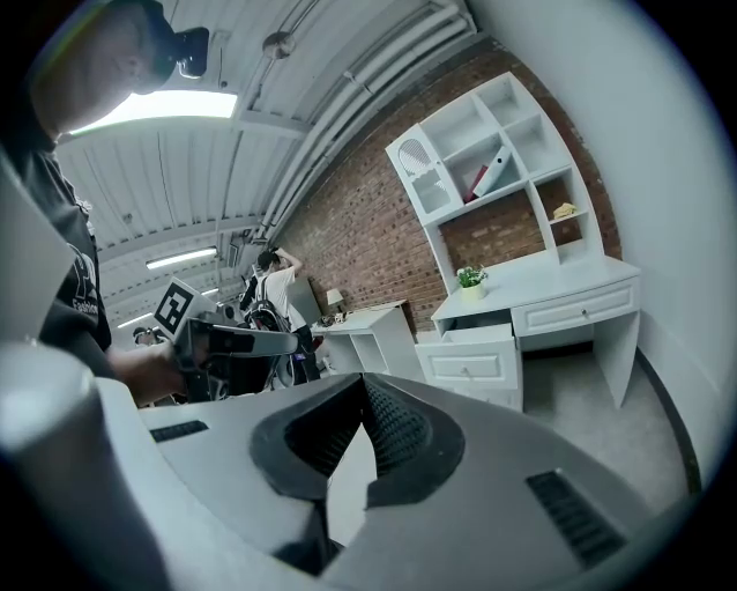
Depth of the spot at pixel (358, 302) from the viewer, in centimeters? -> 222.8 cm
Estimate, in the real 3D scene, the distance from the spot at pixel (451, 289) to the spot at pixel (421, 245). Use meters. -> 0.517 m
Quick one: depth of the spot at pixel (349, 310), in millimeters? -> 2390 mm
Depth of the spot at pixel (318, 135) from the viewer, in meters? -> 1.273 m
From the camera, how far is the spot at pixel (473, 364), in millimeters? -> 574 mm
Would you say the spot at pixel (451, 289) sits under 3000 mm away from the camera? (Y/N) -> Y
